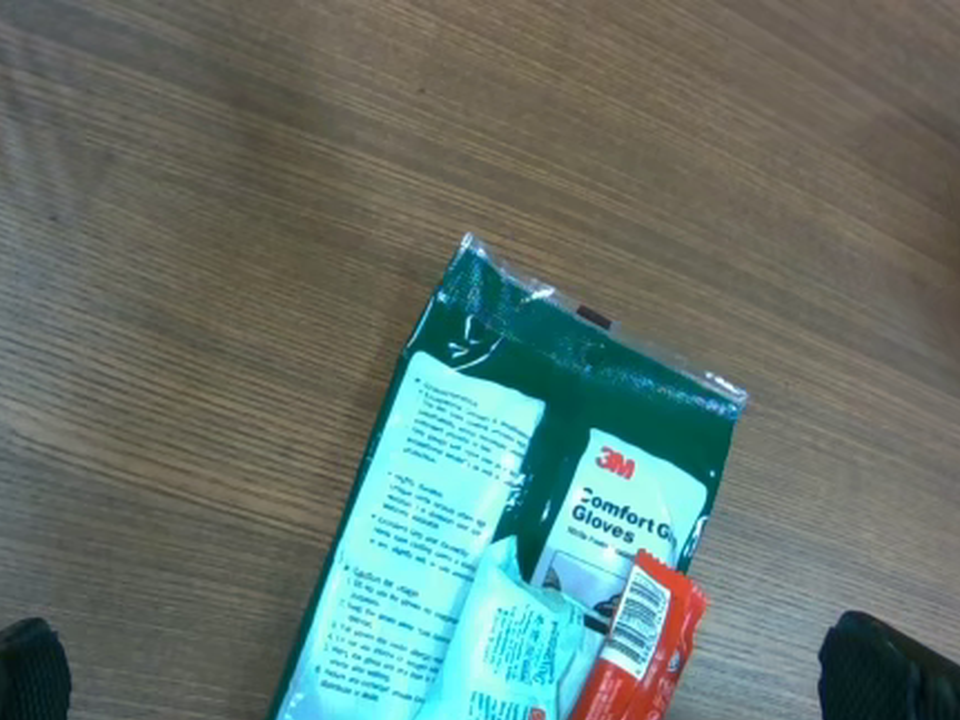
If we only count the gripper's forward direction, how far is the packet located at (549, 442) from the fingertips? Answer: 158 millimeters
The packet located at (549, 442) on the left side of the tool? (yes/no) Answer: no
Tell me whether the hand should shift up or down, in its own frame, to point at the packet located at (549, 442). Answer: down
